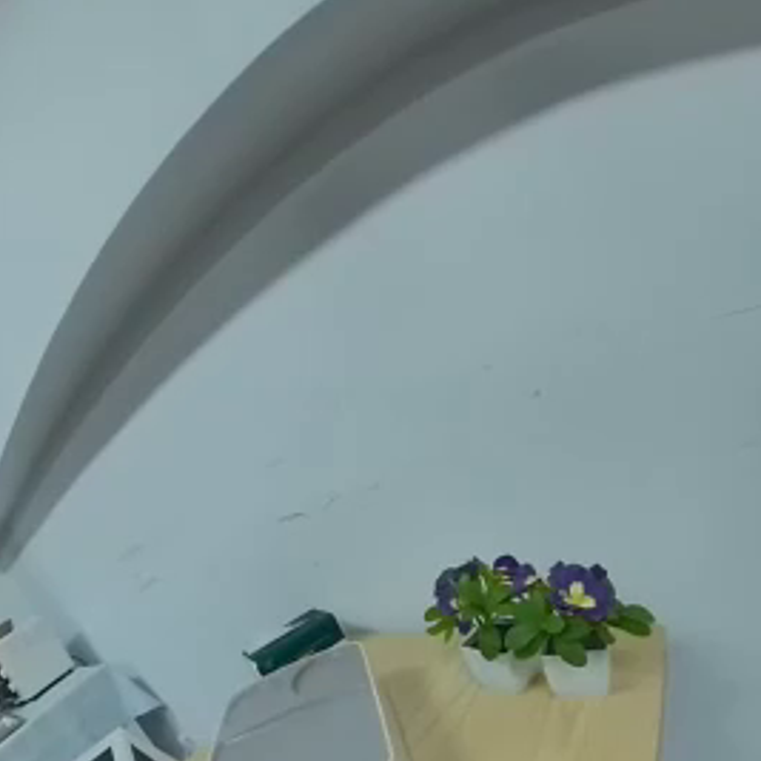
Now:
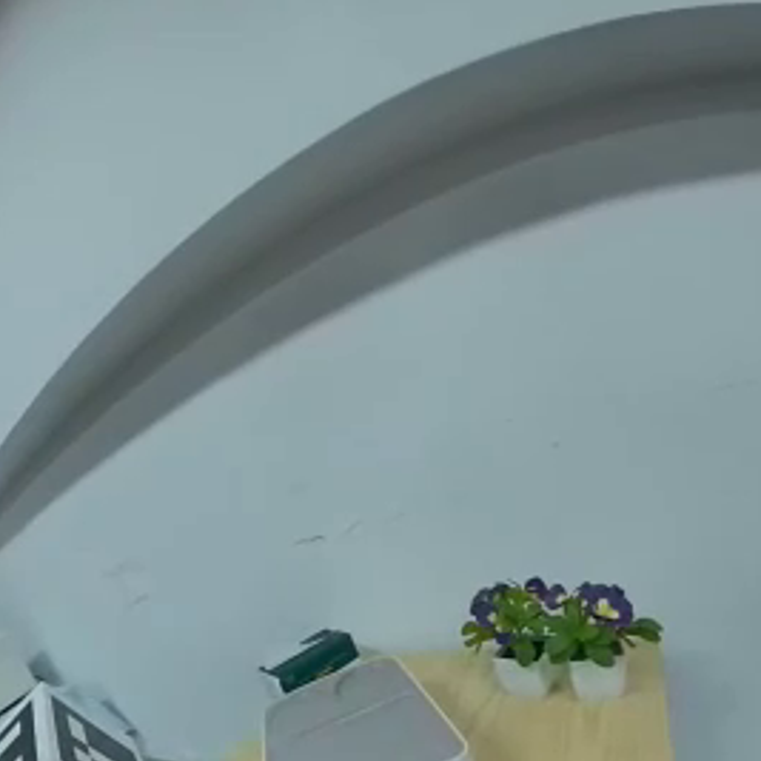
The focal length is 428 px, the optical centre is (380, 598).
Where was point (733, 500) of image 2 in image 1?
[757, 453]
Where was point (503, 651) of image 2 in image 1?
[468, 640]
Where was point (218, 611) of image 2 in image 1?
[218, 591]
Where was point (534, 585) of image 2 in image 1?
[505, 565]
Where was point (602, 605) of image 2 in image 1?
[575, 591]
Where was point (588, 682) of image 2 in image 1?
[563, 679]
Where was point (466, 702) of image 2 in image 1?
[437, 695]
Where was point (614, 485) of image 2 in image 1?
[608, 441]
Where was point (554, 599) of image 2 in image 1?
[523, 582]
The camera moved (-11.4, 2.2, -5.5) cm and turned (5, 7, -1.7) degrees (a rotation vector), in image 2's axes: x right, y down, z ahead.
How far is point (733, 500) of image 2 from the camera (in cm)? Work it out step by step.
In image 1: (757, 453)
Lens distortion: too large to triangulate
Estimated depth ≈ 48.1 cm
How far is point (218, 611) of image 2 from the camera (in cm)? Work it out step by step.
In image 1: (218, 591)
Lens distortion: small
With the camera's turn undone = (218, 591) rotated by (-5, -7, 1.7) degrees = (154, 623)
Parallax in x = 154 - 218 = -64 px
Pixels from centre = 154 - 380 = -226 px
Depth = (focal length · move right - pixels from centre · move ahead) / parallax = (428 · (-11.4) - (-226) · (-5.5)) / (-64) = (-4879.2 - 1243) / (-64) = -6122.2 / (-64) = 95.7 cm
